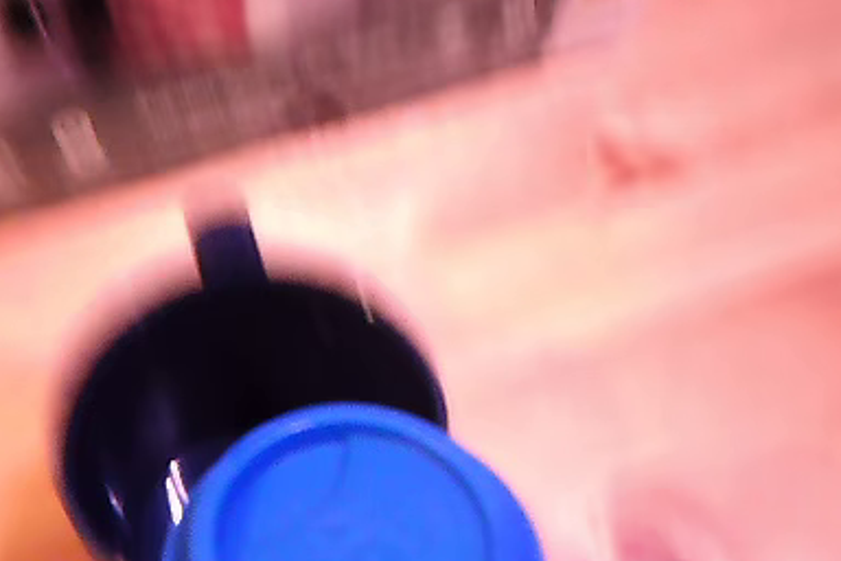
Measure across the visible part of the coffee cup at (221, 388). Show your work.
Physical size ≈ 8.3 cm
Opposite edges: (58, 477), (367, 309)
Size in the image = √((367 − 58)² + (477 − 309)²) = 352 px
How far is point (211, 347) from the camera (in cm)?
26.0
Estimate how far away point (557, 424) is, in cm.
31.0
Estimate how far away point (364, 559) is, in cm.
8.3
